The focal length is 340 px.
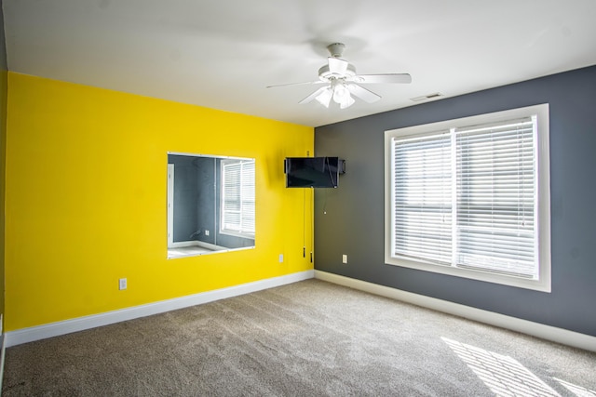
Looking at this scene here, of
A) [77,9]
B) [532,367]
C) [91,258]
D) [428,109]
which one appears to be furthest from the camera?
[428,109]

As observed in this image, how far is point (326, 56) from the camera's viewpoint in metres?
2.80

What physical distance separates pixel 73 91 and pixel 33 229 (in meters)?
1.41

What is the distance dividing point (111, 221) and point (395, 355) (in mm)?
3137

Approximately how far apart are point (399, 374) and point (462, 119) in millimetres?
2806

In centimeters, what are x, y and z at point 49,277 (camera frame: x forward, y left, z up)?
(328, 240, -77)

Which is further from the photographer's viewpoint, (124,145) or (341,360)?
(124,145)

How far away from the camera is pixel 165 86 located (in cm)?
354

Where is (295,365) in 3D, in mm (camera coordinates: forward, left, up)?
(2727, 19, -1348)

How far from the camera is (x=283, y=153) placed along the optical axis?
5.30 m

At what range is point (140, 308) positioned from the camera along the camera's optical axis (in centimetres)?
380

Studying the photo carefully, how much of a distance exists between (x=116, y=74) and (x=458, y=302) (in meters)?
4.34

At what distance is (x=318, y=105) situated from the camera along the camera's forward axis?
427cm

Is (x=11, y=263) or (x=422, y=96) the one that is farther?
(x=422, y=96)

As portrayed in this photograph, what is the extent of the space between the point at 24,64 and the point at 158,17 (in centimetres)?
163

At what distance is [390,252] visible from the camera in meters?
4.57

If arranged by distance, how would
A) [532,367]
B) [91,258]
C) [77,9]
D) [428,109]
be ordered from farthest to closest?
[428,109] → [91,258] → [532,367] → [77,9]

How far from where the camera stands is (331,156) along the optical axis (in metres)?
5.34

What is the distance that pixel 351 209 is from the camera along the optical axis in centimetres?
509

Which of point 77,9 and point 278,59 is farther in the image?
point 278,59

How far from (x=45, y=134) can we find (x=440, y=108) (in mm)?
4259

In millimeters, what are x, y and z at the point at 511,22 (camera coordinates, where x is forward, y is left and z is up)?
(2279, -1437, 1184)

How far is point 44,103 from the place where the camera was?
3264mm
